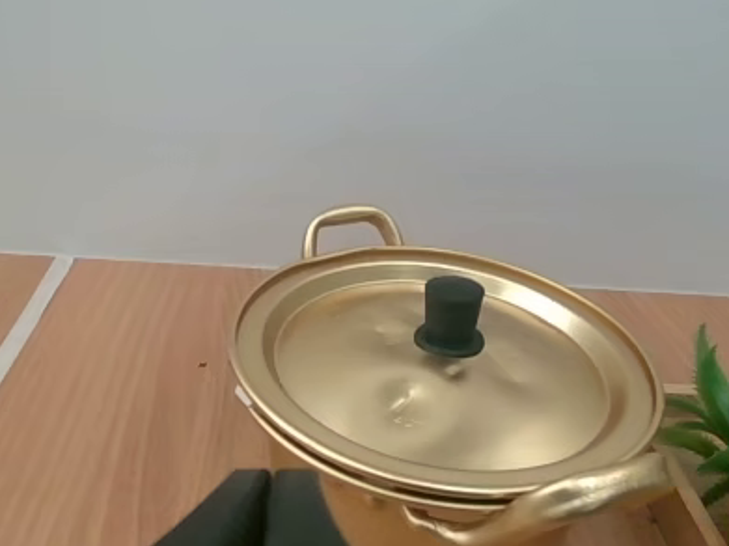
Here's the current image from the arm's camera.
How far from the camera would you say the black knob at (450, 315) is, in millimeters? 276
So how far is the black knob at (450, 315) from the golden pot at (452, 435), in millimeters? 50
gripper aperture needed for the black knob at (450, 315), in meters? 0.021
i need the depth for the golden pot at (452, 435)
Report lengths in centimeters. 24.7
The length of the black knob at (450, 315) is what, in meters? 0.033
